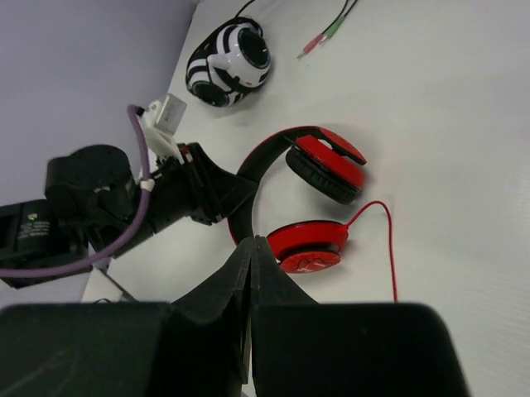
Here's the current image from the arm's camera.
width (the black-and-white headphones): 14 cm.
